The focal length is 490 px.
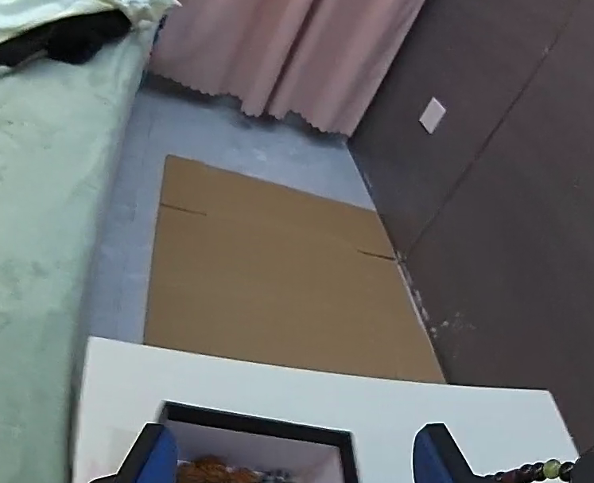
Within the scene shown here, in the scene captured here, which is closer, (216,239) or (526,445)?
(526,445)

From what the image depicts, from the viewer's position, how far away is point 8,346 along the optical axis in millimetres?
255

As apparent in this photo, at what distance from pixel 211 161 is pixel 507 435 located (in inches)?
45.47

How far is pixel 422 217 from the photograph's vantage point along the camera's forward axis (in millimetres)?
1303

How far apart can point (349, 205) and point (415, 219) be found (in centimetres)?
23.9

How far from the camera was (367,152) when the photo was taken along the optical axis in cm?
167.3

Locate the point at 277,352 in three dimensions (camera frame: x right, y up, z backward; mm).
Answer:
(-37, -214, -926)

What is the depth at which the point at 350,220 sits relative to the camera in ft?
4.65

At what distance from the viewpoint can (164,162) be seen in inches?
50.01

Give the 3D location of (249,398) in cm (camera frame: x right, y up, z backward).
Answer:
(-3.1, -10.0, -30.2)

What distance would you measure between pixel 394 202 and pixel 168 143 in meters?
0.68

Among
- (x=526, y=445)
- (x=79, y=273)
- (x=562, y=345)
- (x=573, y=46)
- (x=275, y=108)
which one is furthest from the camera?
(x=275, y=108)

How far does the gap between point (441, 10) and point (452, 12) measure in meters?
0.07

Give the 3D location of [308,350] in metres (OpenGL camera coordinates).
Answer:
(0.024, -0.218, -0.967)

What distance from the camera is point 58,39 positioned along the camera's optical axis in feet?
1.78

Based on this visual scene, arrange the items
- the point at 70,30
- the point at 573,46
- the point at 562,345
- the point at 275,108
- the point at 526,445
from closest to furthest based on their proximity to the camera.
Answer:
the point at 526,445 < the point at 70,30 < the point at 562,345 < the point at 573,46 < the point at 275,108

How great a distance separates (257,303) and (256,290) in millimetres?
40

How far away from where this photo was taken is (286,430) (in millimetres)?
233

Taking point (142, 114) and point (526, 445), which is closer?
point (526, 445)

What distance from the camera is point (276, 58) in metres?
1.48

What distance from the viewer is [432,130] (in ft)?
4.40

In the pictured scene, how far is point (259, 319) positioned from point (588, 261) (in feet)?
2.14

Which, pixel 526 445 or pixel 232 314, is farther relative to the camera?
pixel 232 314
